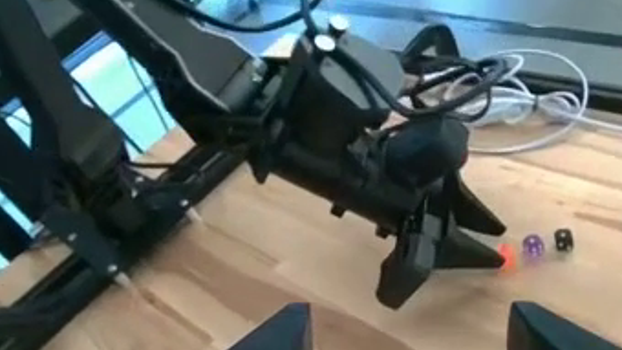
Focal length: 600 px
Prompt: Is the purple die @ 531,246 left or right of the gripper, and by how much? (Unit: centimeters) No need to be exact. Tell me briefly.
Response: About 13 centimetres right, I think.

Prompt: What is the remaining forward travel for the fingers to reach the purple die @ 531,246? (Unit: centimeters) No need to be exact. Tell me briefly.
Response: 37 centimetres from the fingertips.

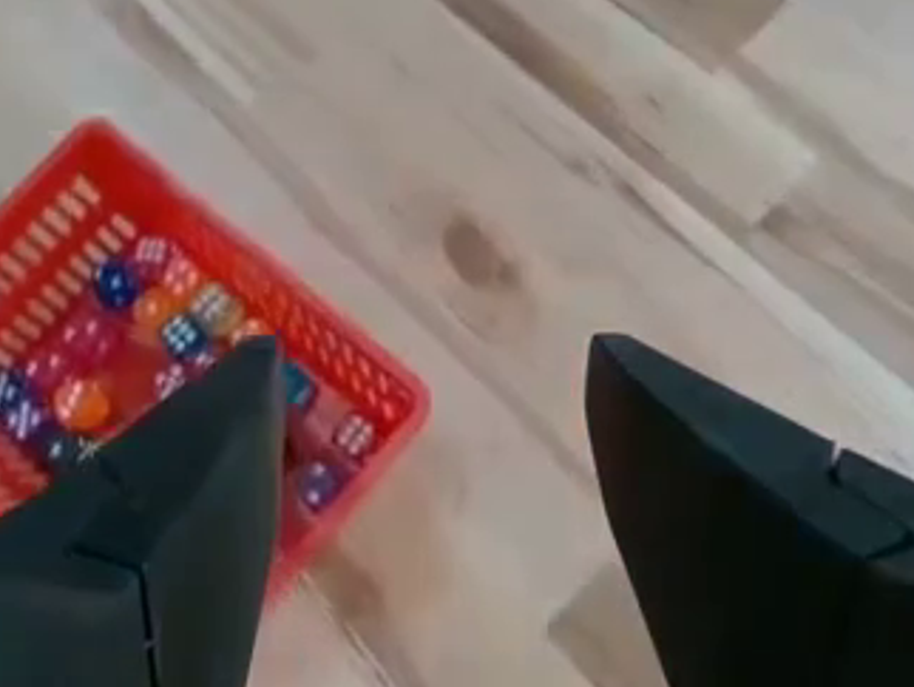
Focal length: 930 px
Prompt: Is the basket @ 100,197 left or right of the gripper, and by how much? (Unit: centimeters) No need to be exact. Tell me briefly.
Response: About 10 centimetres left, I think.

Prompt: What is the remaining forward travel for the fingers to reach the die @ 120,285? (Unit: centimeters) No need to be exact. Tell me briefly.
Response: 21 centimetres from the fingertips.

